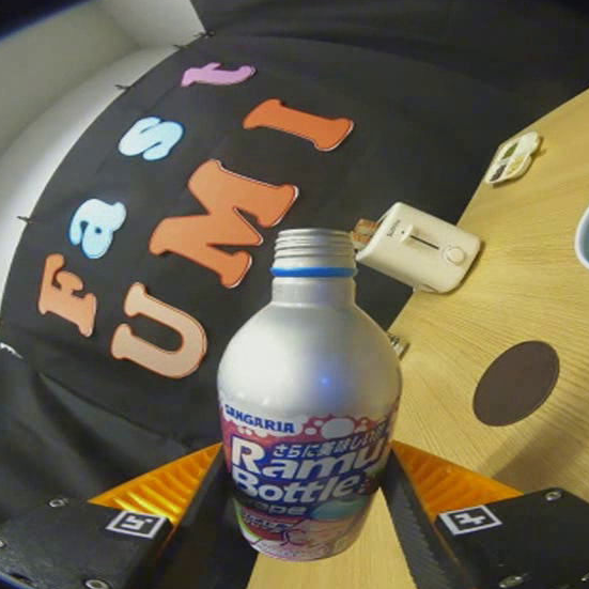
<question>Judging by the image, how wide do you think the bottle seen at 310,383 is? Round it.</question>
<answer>That'd be about 6 centimeters.</answer>
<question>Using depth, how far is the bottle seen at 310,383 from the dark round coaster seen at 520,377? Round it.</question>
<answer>Looks like 30 centimeters.</answer>
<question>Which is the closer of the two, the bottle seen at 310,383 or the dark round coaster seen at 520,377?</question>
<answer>The bottle, by the look of it.</answer>
